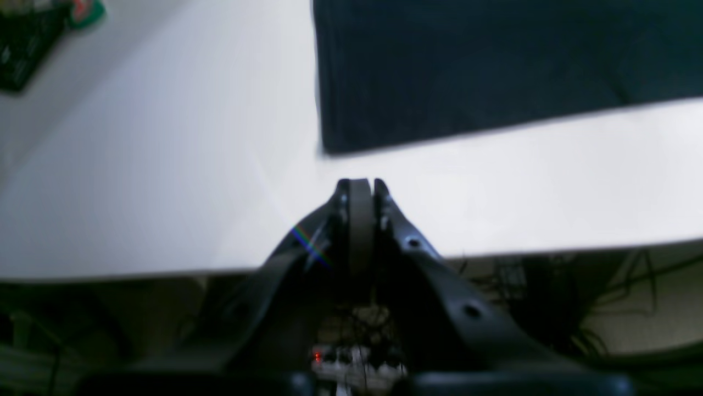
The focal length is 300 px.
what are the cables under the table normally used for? carrying power or data
The spot at pixel (308, 61) vs the spot at pixel (95, 21), which is nearer the lens? Answer in a sentence. The spot at pixel (308, 61) is closer.
Would you say the spot at pixel (352, 160) is behind the spot at pixel (138, 39), depth-wise, from the camera's view? Answer yes or no. no
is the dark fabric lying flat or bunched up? It's lying mostly flat on the table.
Which would the camera see as farther away: the spot at (494, 71) or the spot at pixel (506, 243)? Tell me briefly. The spot at (494, 71), I'd say.
From this vantage point, how far off is the spot at pixel (240, 181)? No need to be exact. Answer in a sentence. It's about 26 centimetres away.
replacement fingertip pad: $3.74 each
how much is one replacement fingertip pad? $3.74
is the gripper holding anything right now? No, the gripper doesn't appear to be holding anything.
